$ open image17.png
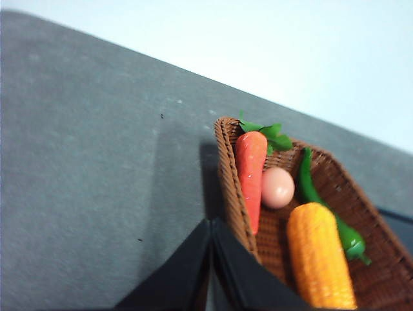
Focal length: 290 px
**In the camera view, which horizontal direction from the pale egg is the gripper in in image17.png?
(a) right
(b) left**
b

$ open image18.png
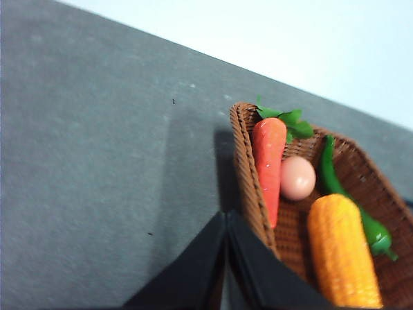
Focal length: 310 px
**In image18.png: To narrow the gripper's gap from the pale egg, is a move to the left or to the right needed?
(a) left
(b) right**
b

